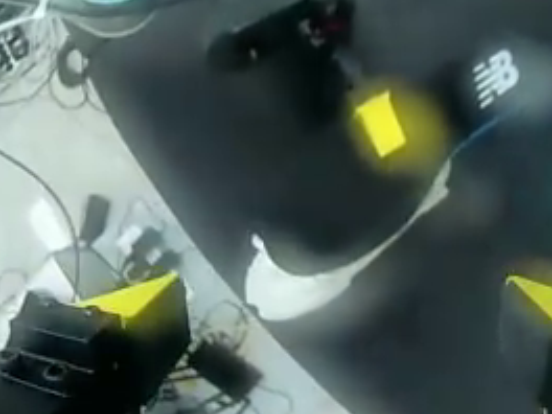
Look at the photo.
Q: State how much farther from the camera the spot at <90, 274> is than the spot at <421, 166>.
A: 93.0 centimetres
